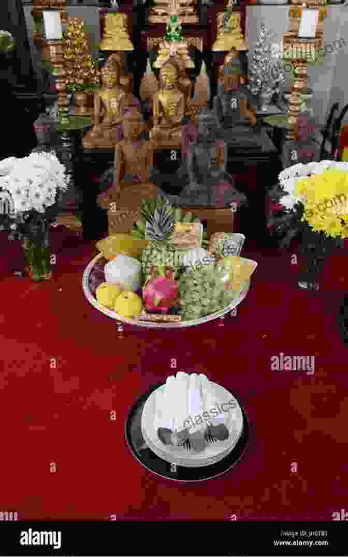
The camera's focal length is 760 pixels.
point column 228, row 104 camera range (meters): 2.92
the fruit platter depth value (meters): 2.01
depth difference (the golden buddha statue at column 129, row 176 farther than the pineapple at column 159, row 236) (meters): 0.38
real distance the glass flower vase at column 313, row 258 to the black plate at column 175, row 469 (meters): 0.77
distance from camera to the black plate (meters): 1.66
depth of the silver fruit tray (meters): 1.92
